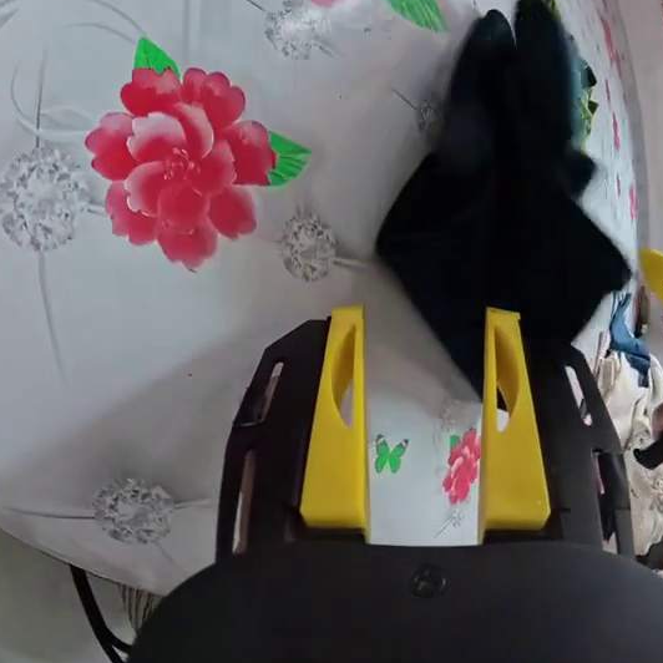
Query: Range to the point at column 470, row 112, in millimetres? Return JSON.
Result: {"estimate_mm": 190}
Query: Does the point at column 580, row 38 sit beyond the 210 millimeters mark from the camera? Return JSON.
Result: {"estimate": true}
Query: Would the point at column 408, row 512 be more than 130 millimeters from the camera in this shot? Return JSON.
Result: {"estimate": true}
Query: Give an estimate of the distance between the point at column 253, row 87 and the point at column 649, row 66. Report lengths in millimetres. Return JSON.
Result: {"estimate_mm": 1822}
